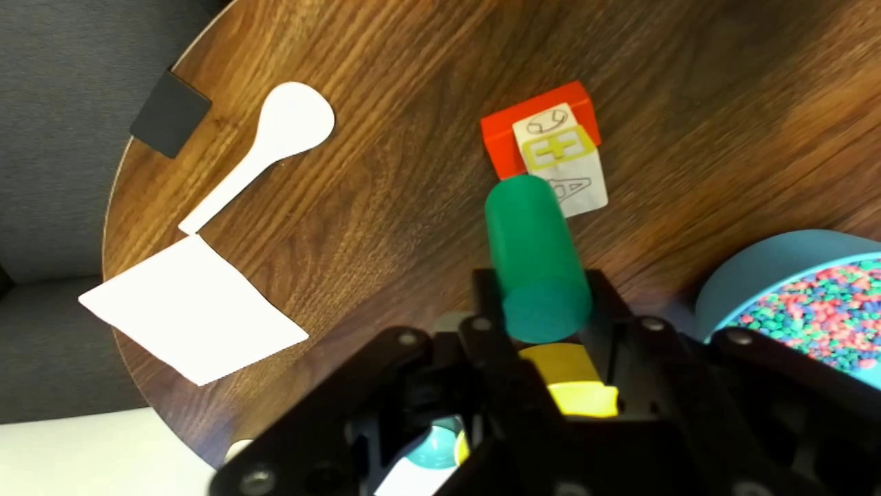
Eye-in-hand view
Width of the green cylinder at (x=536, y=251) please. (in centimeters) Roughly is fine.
Edge to edge, the green cylinder at (x=536, y=251) spans 3 cm.
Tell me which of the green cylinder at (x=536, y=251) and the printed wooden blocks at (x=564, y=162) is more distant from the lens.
Between the green cylinder at (x=536, y=251) and the printed wooden blocks at (x=564, y=162), the one lying at greater depth is the printed wooden blocks.
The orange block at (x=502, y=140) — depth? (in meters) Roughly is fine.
The orange block at (x=502, y=140) has a depth from the camera of 0.28 m.
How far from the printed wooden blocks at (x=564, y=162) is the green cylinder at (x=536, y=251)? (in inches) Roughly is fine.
In the real scene, the green cylinder at (x=536, y=251) and the printed wooden blocks at (x=564, y=162) are separated by 3 in, point to point.
